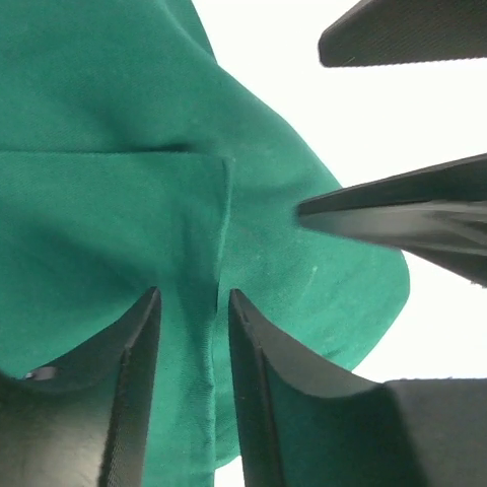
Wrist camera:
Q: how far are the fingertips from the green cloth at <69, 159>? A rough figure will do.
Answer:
7 cm
